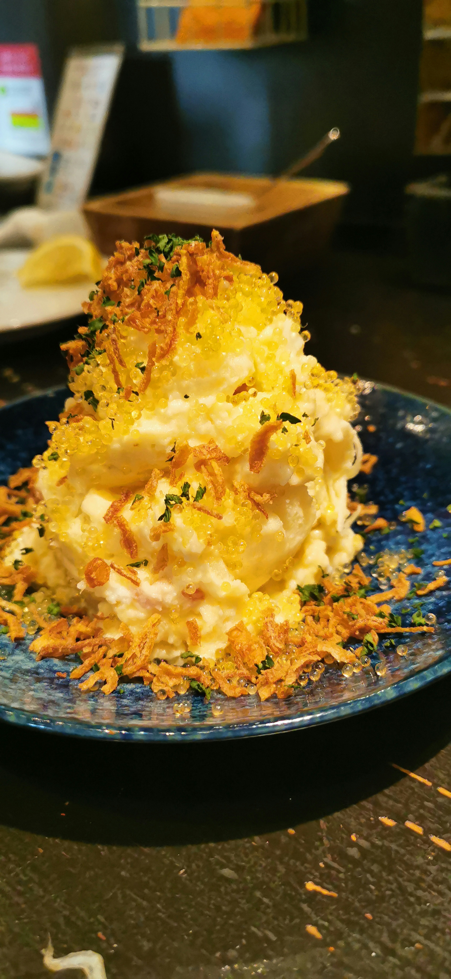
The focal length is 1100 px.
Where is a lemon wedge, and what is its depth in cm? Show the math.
Position in the image: (62, 262)
Edges: (18, 271), (100, 255)
Span in pixels = √((100 − 18)² + (271 − 255)²) = 84 px
True span ≈ 4.6 cm
Distance from the camera = focal length × true span ÷ span in pixels = 1100 × 4.6 ÷ 84 = 60.2 cm
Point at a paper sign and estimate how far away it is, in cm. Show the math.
Position in the image: (78, 125)
Edges: (57, 210), (98, 51)
Span in pixels = √((98 − 57)² + (210 − 51)²) = 164 px
True span ≈ 11.0 cm
Distance from the camera = focal length × true span ÷ span in pixels = 1100 × 11.0 ÷ 164 = 73.8 cm
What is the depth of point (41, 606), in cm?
37.5
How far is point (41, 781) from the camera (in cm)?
33.6
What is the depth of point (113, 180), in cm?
86.0
